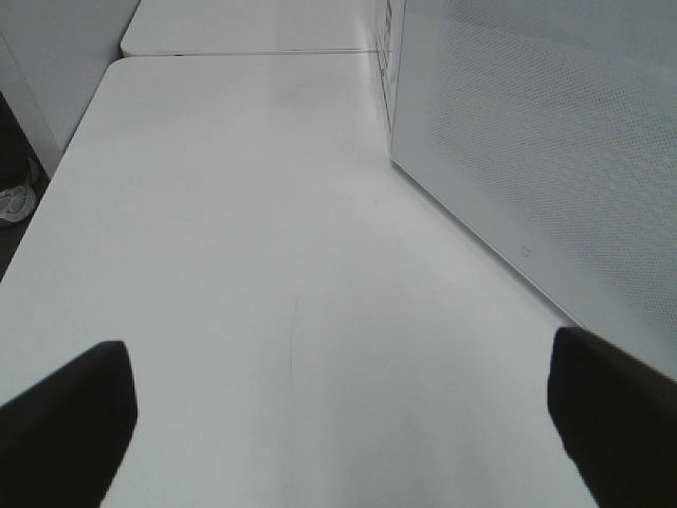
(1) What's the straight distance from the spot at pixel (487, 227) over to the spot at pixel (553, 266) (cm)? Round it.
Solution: 7 cm.
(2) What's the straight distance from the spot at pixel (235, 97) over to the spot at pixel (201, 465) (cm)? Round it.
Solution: 43 cm.
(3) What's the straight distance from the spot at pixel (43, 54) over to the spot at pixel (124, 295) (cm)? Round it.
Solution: 28 cm.
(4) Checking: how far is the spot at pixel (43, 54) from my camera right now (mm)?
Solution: 534 mm.
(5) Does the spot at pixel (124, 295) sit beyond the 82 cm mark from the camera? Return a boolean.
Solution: False
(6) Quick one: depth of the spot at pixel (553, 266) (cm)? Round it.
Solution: 40 cm.
